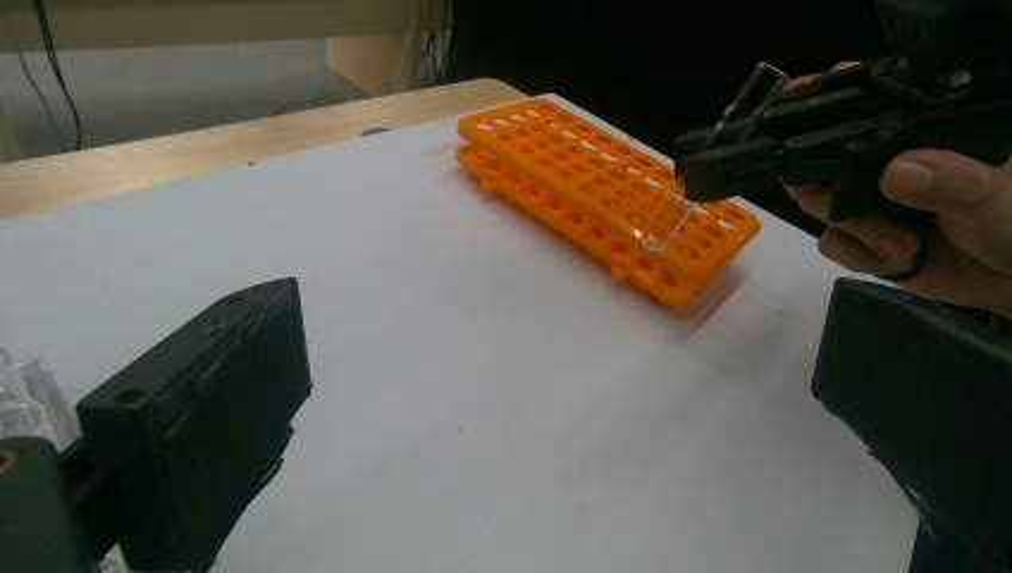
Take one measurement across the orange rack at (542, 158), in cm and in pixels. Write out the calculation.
Real size ≈ 24.2 cm
Opposite edges: (463, 119), (722, 269)
Apparent size = √((722 - 463)² + (269 - 119)²) = 299 px
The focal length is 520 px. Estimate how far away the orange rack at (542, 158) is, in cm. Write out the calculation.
Depth = focal length · real size / apparent size = 520 · 24.2 / 299 = 42.1 cm
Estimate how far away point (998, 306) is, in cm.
26.5
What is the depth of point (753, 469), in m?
0.296
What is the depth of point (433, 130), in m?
0.522
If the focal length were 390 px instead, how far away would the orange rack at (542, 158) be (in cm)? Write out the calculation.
Depth = focal length · real size / apparent size = 390 · 24.2 / 299 = 31.6 cm
